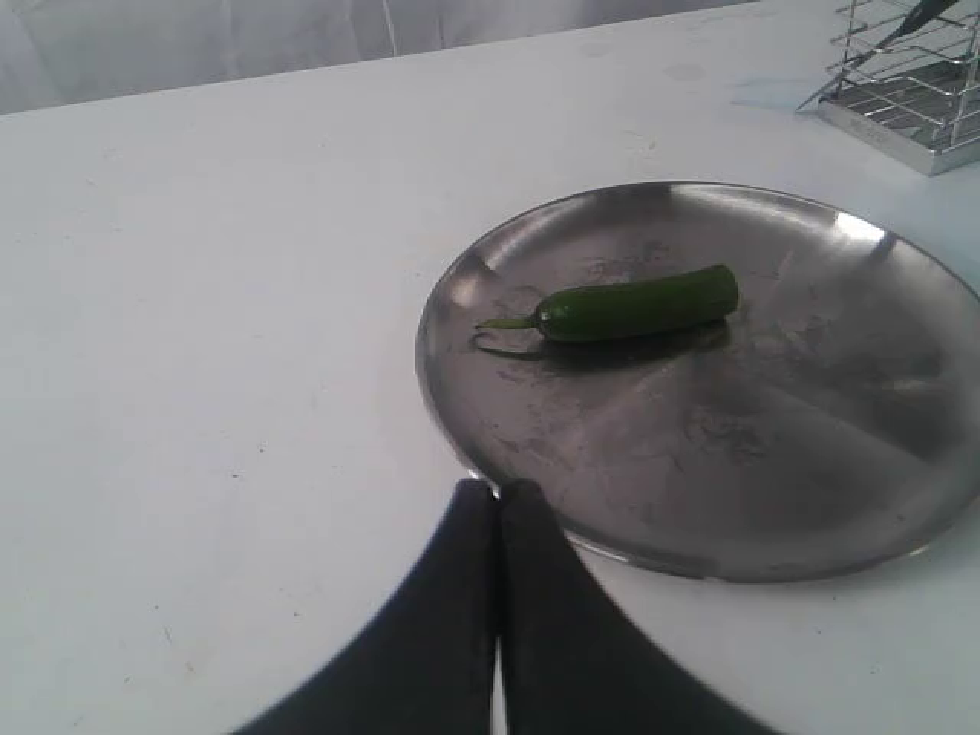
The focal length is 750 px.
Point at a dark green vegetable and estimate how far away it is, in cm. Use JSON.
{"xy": [637, 303], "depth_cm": 35.9}
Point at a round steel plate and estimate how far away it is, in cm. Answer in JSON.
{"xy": [797, 458], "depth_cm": 30.4}
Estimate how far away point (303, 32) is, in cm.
68.3
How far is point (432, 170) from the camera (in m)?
0.52
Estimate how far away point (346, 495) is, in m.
0.30
